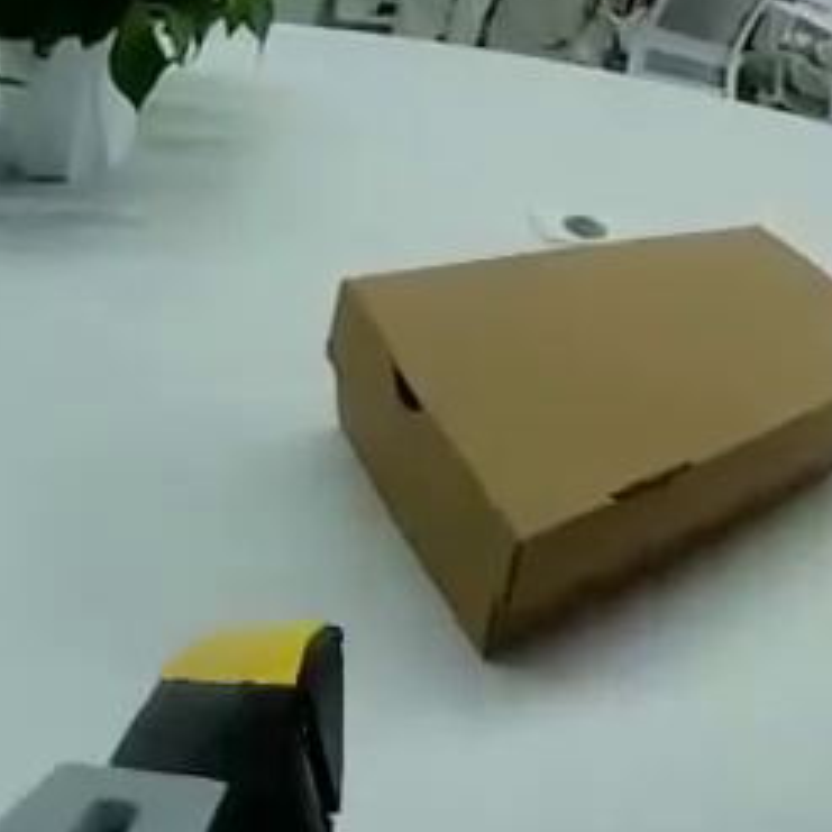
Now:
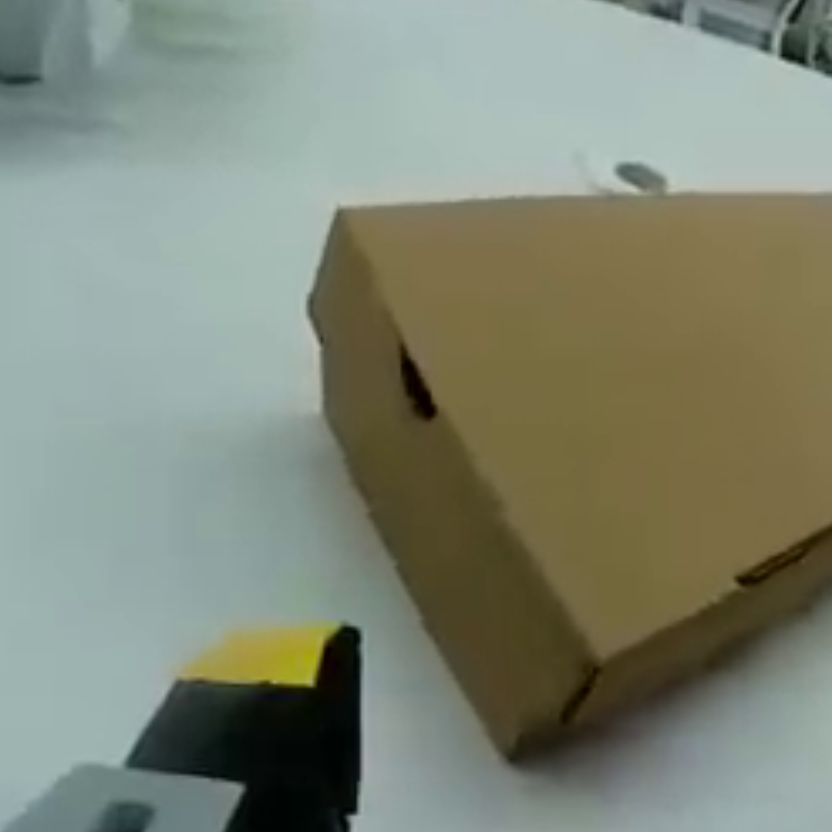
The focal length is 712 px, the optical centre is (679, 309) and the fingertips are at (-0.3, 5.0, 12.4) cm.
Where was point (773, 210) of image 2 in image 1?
[674, 249]
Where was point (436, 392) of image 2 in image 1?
[419, 392]
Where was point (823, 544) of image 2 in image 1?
[682, 479]
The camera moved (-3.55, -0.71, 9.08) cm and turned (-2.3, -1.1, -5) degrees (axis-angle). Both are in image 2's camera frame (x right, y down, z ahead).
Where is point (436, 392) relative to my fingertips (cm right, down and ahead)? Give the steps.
Match in image 1: (419, 392)
Lens distortion: small
With the camera's turn undone = (419, 392) rotated by (2.3, 1.1, 5) degrees = (430, 341)
Shift in y = 341 − 392 = -51 px
Pixels from centre = 341 − 309 = 32 px
Depth = (focal length × move down − pixels from centre × move ahead) ÷ shift = (712 × (-0.71) − 32 × 9.08) ÷ (-51) = (-505.52 − 290.56) ÷ (-51) = -796.08 ÷ (-51) = 15.6 cm
Right of the camera ≈ -5.6 cm
Down from the camera ≈ 1.9 cm
From the fingertips = (right, down, depth) − fingertips = (-5.6, 1.9, 15.6) − (-0.3, 5.0, 12.4) = (-5.3, -3.1, 3.2) cm
Between the fingers? no
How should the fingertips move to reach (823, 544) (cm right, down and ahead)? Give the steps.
Match in image 1: (682, 479)
Lens distortion: small
With the camera's turn undone = (682, 479) rotated by (2.3, 1.1, 5) degrees = (682, 449)
Shift in x = 682 − 823 = -141 px
Pixels from centre = 682 − 679 = 3 px
Depth = (focal length × move right − pixels from centre × move ahead) ÷ shift = (712 × (-3.55) − 3 × 9.08) ÷ (-141) = (-2527.6 − 27.24) ÷ (-141) = -2554.84 ÷ (-141) = 18.1 cm
Right of the camera ≈ 3.9 cm
Down from the camera ≈ 6.3 cm
From the fingertips = (right, down, depth) − fingertips = (3.9, 6.3, 18.1) − (-0.3, 5.0, 12.4) = (4.2, 1.3, 5.7) cm
Between the fingers? no
